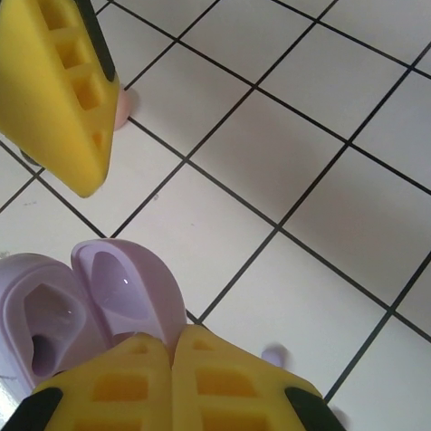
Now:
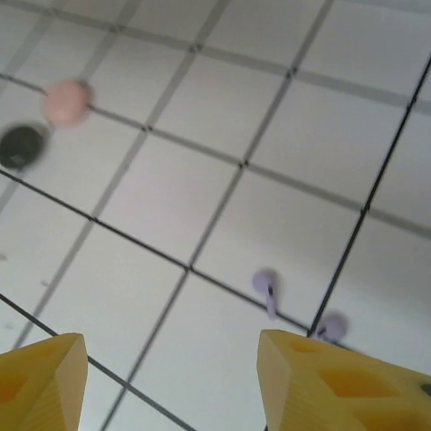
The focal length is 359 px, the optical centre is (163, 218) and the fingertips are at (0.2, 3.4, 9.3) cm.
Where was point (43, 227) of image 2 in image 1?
[52, 235]
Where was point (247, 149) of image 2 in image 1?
[287, 213]
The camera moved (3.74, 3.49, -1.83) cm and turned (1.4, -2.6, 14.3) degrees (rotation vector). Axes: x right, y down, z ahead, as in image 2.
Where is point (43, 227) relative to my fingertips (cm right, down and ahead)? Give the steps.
Match in image 1: (52, 235)
Lens distortion: small
With the camera's turn undone = (52, 235) rotated by (-1.4, 2.6, -14.3) degrees = (78, 268)
Parallax in y = 268 - 227 = 41 px
Pixels from centre = 268 - 218 = 50 px
Depth = (focal length · move down - pixels from centre · move ahead) / parallax = (359 · 3.49 - 50 · (-1.83)) / 41 = (1252.91 - (-91.5)) / 41 = 1344.41 / 41 = 32.8 cm
Right of the camera = (x - centre x) · depth / focal length = (43 - 163) · 32.8 / 359 = -11.0 cm
Down from the camera = (y - centre y) · depth / focal length = (227 - 218) · 32.8 / 359 = 0.8 cm
Offset = (right, down, depth) - fingertips = (-11.0, 0.8, 32.8) - (0.2, 3.4, 9.3) = (-11.2, -2.6, 23.5) cm
Would the fingertips close on that exact spot? no
